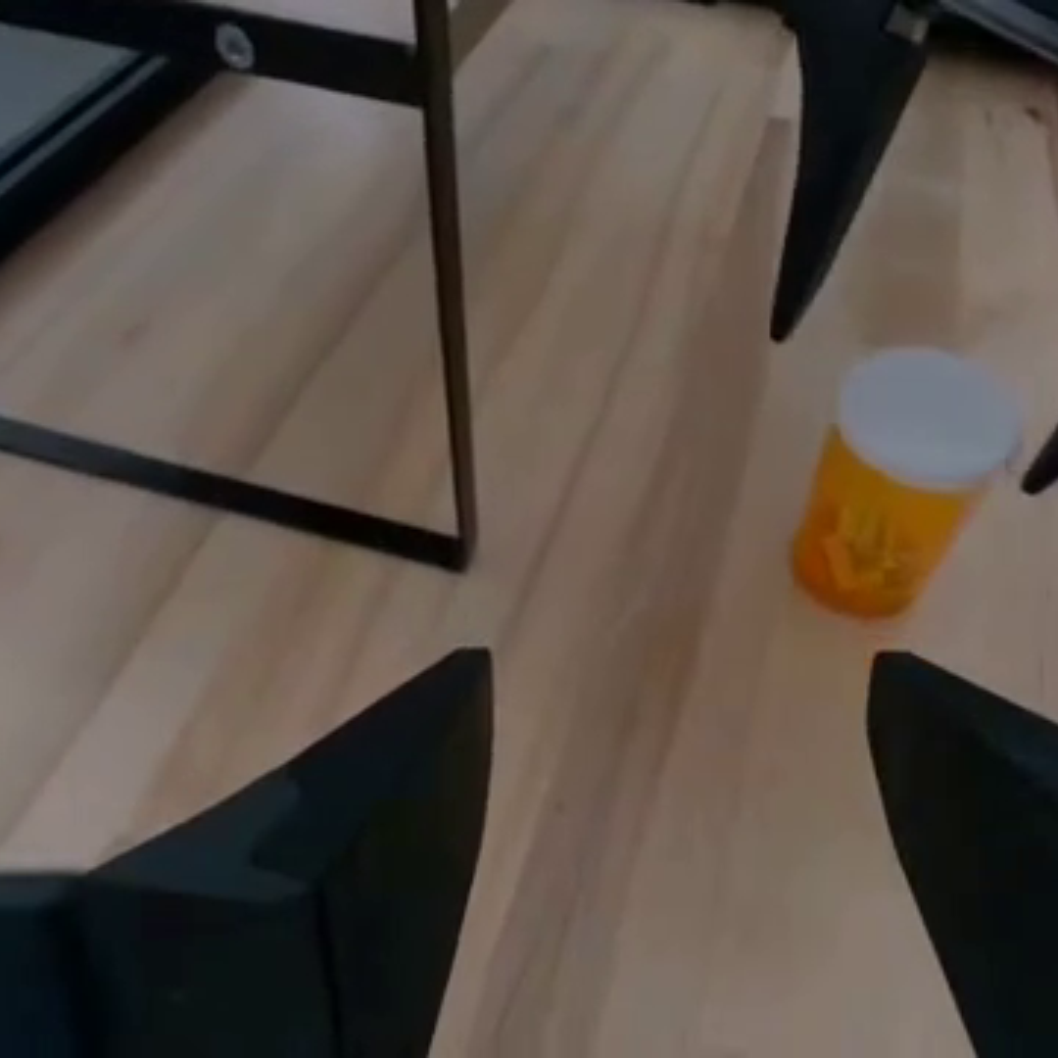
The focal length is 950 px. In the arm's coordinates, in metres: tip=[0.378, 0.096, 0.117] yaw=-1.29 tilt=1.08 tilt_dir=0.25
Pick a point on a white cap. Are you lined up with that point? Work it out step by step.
White cap: at (930, 415)
Where the gripper would land if lowered straight down: (626, 1017)
Error right in the picture ~ 0.070 m
Error up in the picture ~ 0.118 m
Picture right, in the arm's axes = (cos(yaw), sin(yaw)) = (cos(-1.29), sin(-1.29)) = (0.277, -0.961)
Picture up, in the arm's axes = (-sin(yaw), cos(yaw)) = (0.961, 0.277)
Move = error right * picture right + error up * picture up = 0.070 * (0.277, -0.961) + 0.118 * (0.961, 0.277) = (0.133, -0.035) m
New position = tip + move = (0.378, 0.096) + (0.133, -0.035) = (0.511, 0.061) m
Distance to move = sqrt(0.133**2 + (-0.035)**2) = 0.138 m
Lined up (within 0.02 m)? 0.138 >= 0.02, so no
